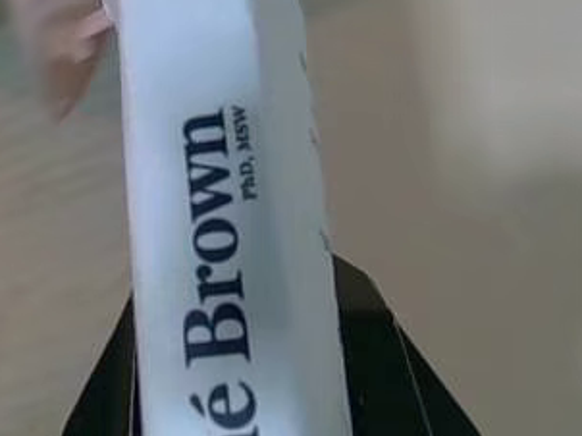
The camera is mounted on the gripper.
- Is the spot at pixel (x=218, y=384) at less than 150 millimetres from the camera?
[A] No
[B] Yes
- [B]
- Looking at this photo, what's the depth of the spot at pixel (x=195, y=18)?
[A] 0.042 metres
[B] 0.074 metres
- [B]
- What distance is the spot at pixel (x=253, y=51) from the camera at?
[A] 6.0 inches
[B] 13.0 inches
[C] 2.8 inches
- [C]
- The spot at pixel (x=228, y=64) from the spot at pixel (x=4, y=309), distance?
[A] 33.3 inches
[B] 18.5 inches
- [A]
